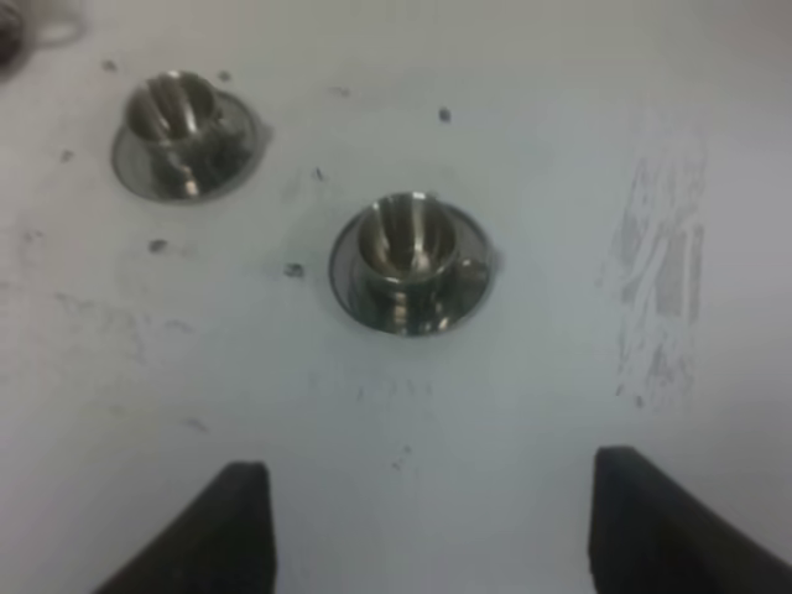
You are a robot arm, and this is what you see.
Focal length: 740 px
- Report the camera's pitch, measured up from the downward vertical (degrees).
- 30 degrees
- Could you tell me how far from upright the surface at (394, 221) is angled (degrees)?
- 32 degrees
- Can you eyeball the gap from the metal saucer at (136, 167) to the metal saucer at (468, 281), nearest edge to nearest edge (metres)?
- 0.083 m
